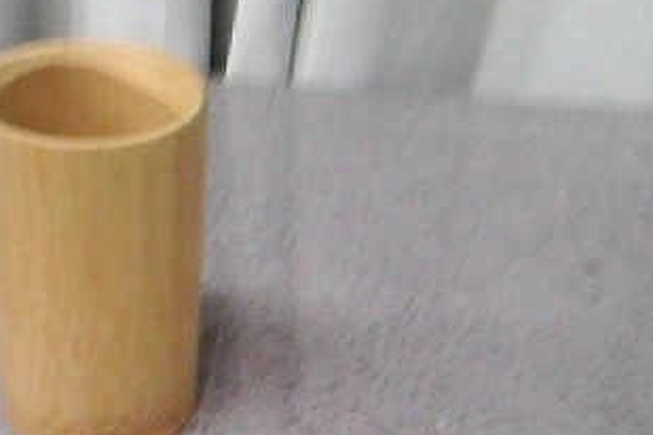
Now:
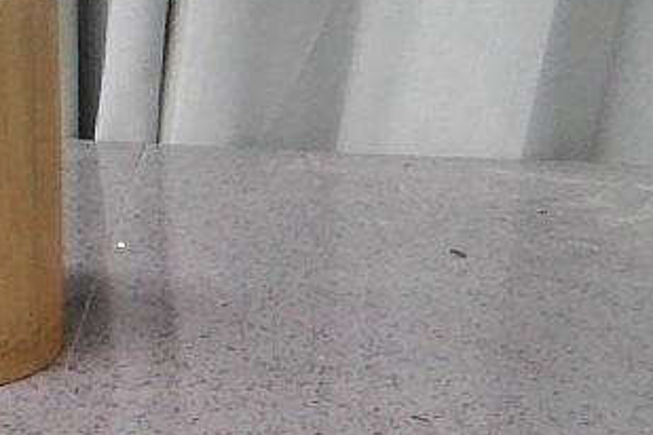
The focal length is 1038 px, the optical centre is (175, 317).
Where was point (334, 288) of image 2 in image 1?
[461, 319]
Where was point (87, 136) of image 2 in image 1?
[219, 67]
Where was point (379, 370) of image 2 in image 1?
out of view
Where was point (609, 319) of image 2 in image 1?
out of view
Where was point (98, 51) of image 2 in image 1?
out of view
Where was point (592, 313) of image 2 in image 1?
out of view
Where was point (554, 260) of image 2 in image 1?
out of view
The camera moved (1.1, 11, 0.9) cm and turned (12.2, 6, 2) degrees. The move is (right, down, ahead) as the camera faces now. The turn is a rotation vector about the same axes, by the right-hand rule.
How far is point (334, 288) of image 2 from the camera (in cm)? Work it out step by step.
Same point in image 1: (461, 319)
Lens distortion: small
Without the rotation = (461, 319) rotated by (-12.2, -6, -2) degrees = (355, 533)
Disparity in y = 533 - 288 = 245 px
Pixels from centre = 533 - 317 = 216 px
Depth = (focal length · move down - pixels from centre · move ahead) / disparity = (1038 · 11 - 216 · 0.9) / 245 = (11418 - 194.4) / 245 = 11223.6 / 245 = 45.8 cm
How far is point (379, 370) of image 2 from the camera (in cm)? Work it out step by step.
Same point in image 1: out of view, so can't triangulate
Depth by eye ≈ 38.1 cm
